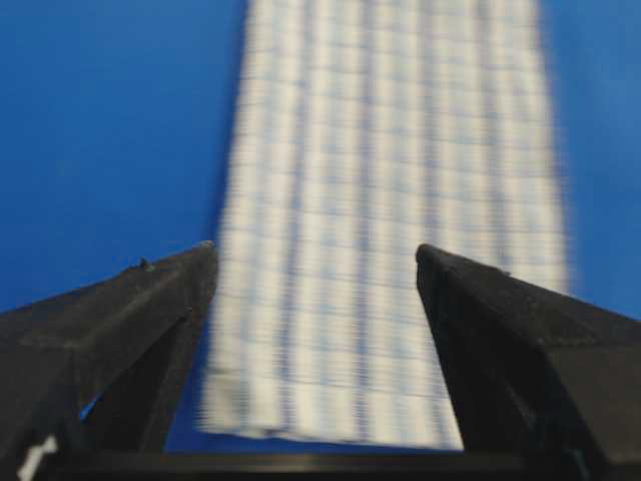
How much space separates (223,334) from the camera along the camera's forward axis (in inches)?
8.98

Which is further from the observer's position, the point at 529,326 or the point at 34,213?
the point at 34,213

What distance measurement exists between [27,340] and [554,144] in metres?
0.240

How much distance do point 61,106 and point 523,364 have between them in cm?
21.7

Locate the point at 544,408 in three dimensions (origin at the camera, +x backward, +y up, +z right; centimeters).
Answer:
(-9.0, -2.4, 3.3)

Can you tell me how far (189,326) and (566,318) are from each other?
81 millimetres

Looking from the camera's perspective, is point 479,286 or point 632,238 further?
point 632,238

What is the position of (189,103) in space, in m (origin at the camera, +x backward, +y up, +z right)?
(-0.260, 0.054, -0.049)

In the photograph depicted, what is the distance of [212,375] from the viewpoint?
0.222 m

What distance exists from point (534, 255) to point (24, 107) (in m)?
0.211

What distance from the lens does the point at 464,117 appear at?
0.273 meters

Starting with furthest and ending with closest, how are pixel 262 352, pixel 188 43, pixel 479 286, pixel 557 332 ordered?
pixel 188 43 > pixel 262 352 > pixel 479 286 > pixel 557 332

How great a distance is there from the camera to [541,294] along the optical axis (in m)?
0.117

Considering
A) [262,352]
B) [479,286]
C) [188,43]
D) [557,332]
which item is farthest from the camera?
[188,43]

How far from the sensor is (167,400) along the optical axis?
0.132m

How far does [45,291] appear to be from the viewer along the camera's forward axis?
22.6 cm

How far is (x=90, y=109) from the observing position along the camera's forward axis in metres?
0.254

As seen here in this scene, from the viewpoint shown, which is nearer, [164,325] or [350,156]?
[164,325]

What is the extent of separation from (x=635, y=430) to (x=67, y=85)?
0.239 m

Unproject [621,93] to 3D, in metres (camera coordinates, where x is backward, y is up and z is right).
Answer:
(-0.291, 0.066, 0.143)

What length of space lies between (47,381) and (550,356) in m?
0.071

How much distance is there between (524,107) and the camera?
277 mm

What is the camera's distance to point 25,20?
26.6 cm
